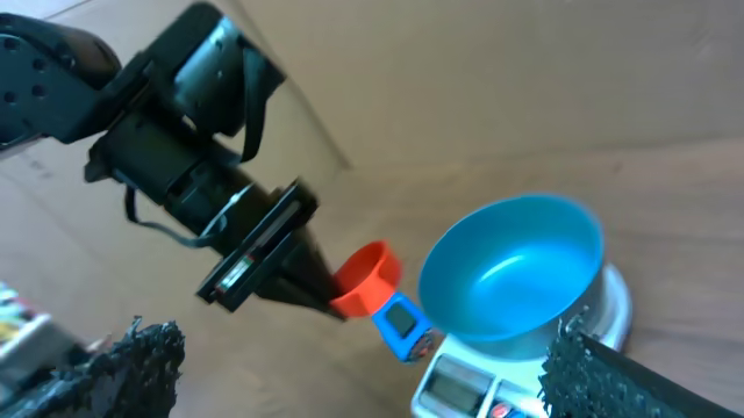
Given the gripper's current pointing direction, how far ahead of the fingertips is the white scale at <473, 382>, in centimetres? 18.0 cm.
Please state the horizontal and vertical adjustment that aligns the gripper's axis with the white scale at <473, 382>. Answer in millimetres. 97 mm right, 224 mm down.
